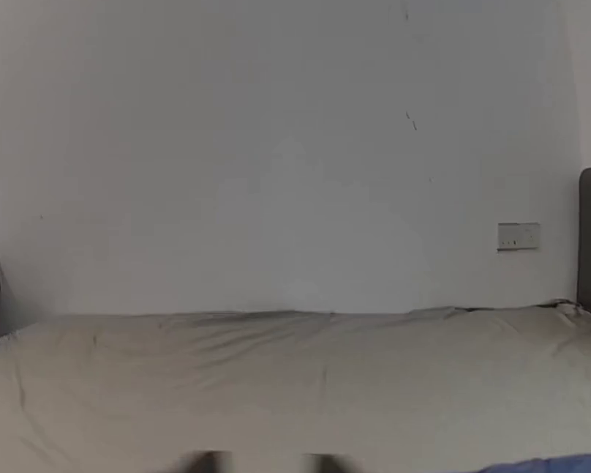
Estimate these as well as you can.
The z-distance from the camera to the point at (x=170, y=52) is 134.1 cm.
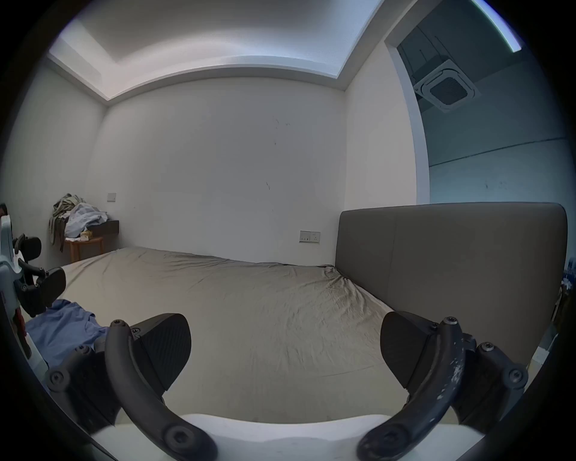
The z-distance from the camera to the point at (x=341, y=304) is 76.0 cm.
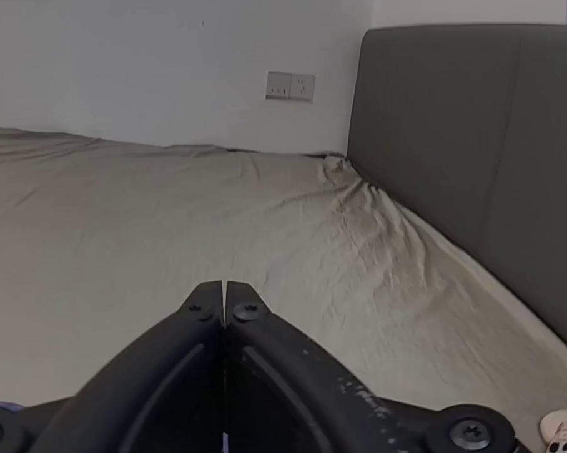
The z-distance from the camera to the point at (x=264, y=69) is 113.5 cm.
